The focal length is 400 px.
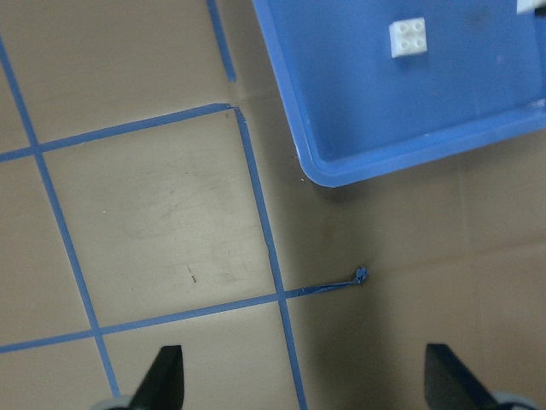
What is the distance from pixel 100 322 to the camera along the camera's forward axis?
1.647 ft

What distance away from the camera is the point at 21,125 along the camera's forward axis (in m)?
0.44

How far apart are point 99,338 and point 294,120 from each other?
0.37 metres

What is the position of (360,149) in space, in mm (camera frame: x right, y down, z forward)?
(91, -62, 453)

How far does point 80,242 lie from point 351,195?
32.8 centimetres

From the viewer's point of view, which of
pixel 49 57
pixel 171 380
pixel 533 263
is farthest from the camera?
pixel 533 263

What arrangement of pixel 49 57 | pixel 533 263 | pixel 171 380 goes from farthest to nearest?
pixel 533 263 → pixel 49 57 → pixel 171 380

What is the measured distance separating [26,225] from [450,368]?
500mm

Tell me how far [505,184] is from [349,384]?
31.5 centimetres

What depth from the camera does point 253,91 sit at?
1.434ft

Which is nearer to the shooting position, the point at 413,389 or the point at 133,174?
the point at 133,174

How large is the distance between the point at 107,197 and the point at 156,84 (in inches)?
5.61

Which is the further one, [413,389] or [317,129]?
[413,389]

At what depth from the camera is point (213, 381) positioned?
51.9 centimetres

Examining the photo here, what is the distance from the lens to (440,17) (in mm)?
422

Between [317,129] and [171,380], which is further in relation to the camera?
[317,129]

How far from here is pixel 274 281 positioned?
0.49 m

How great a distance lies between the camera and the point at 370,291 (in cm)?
49.1

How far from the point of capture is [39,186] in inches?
18.09

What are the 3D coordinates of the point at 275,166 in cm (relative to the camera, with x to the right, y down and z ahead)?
(-0.5, -4.2, 45.9)

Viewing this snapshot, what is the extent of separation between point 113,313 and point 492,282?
471 mm

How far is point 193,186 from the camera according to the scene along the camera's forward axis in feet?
1.52

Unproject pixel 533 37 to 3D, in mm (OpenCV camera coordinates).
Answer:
(275, -181, 430)
